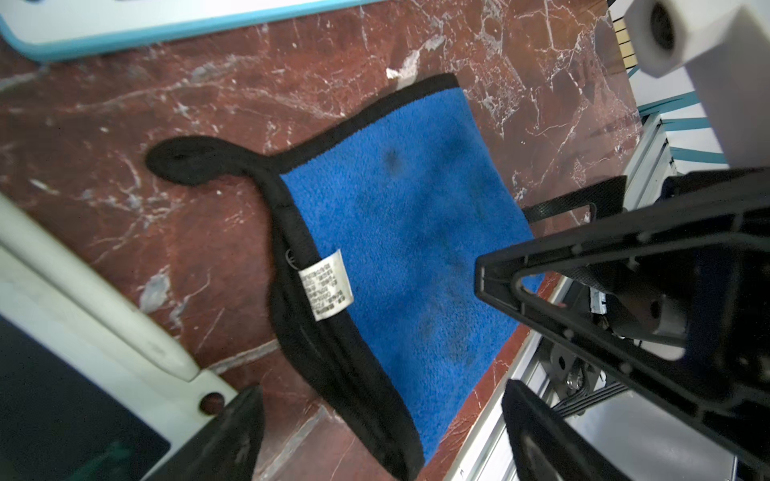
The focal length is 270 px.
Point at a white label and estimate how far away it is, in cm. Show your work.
Location: (325, 277)
Edges: (319, 261), (337, 312)
Apparent size = √((337 - 319)² + (312 - 261)²) = 54 px
Physical size ≈ 2.1 cm
Distance = focal length × physical size / apparent size = 270 × 2.1 / 54 = 10.5 cm
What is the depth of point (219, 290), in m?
0.107
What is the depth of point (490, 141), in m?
0.197
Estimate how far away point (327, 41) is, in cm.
13.6
